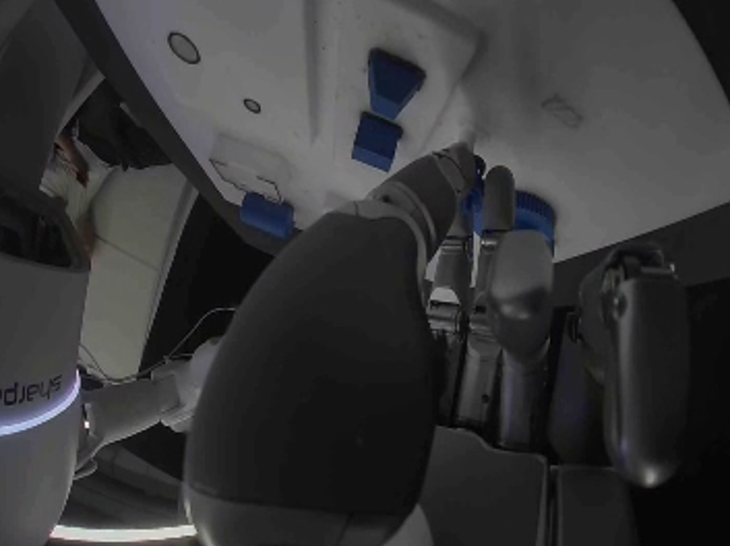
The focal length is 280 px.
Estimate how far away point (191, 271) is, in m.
1.510
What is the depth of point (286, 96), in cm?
14.2
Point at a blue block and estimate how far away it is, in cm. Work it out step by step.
Location: (393, 81)
Opposite edges: (376, 113), (401, 58)
Apparent span = sqrt((401 - 376)^2 + (113 - 58)^2) = 60 px
Physical span ≈ 2.2 cm
Distance from the camera = focal length * physical span / apparent span = 280 * 2.2 / 60 = 10.3 cm
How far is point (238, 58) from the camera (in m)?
0.121
